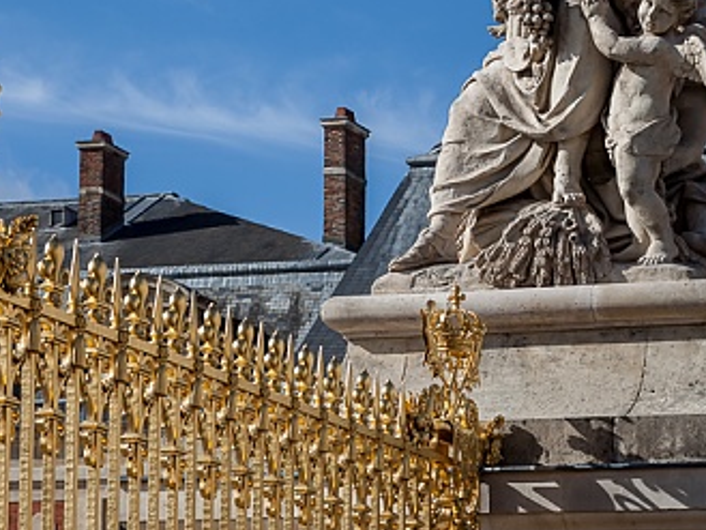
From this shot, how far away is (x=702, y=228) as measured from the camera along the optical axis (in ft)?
33.5

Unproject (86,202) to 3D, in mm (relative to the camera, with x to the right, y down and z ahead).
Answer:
(-4640, -1087, 52467)

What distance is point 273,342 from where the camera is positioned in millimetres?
8743

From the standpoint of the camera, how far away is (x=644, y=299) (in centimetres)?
979

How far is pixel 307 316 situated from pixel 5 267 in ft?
130

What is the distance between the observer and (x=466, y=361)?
9.80 meters

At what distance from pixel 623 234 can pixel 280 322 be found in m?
36.9

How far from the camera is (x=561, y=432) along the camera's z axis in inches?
385

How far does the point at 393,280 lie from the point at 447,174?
1.34 ft

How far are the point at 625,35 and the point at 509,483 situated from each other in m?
1.60

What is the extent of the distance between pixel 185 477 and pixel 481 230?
235 cm

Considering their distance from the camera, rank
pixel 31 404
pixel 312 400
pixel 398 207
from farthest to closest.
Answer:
pixel 398 207
pixel 312 400
pixel 31 404

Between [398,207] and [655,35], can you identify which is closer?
[655,35]

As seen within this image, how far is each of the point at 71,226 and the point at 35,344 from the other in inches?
1837

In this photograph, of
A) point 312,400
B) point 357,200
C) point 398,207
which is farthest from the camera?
point 357,200

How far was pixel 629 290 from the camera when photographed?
9.81m

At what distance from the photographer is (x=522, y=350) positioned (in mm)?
10056

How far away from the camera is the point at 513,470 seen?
9744 millimetres

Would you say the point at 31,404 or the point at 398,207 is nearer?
the point at 31,404

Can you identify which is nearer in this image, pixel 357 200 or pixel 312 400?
pixel 312 400

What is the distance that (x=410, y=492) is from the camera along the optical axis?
944 centimetres

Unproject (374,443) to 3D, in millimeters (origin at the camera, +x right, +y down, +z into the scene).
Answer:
(66, 545, 9193)

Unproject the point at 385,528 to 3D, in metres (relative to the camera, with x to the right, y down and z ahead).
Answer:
(0.10, 0.82, 9.32)
